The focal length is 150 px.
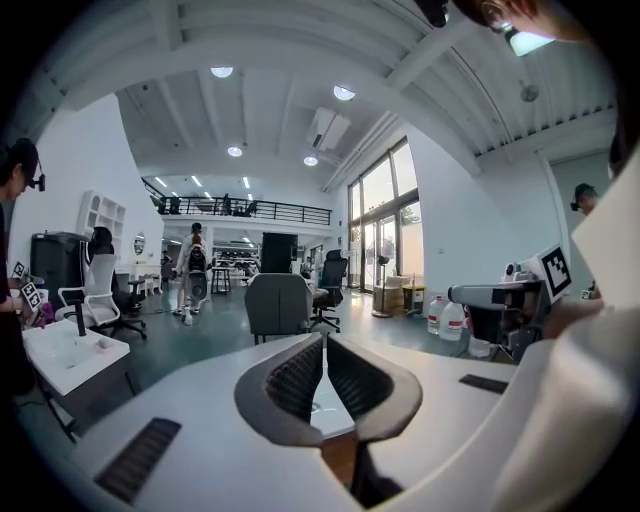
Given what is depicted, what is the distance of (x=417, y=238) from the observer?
10.336 ft

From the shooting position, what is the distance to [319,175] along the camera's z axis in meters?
6.696

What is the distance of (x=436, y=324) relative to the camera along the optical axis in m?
1.645

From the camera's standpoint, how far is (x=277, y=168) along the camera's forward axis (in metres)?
6.057

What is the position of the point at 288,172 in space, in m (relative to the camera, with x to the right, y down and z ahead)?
(-1.547, -3.945, 6.247)

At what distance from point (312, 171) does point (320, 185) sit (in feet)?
2.542

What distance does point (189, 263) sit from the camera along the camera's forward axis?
1.940 meters

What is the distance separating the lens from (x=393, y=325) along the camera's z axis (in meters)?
2.128

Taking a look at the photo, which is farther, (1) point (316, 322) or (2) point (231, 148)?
(2) point (231, 148)

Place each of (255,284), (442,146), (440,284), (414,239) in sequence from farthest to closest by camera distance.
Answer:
(414,239) → (440,284) → (442,146) → (255,284)

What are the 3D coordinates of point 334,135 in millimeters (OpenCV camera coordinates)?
(395, -4070, 4150)

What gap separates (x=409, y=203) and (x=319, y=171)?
16.225 feet

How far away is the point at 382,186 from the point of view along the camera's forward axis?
168.10 inches

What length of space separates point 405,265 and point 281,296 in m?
3.415

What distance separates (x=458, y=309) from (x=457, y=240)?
1306 millimetres

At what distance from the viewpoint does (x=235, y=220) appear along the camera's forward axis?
550.4 centimetres

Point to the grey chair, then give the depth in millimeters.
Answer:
(279, 305), 922 millimeters

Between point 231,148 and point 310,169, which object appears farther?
point 310,169
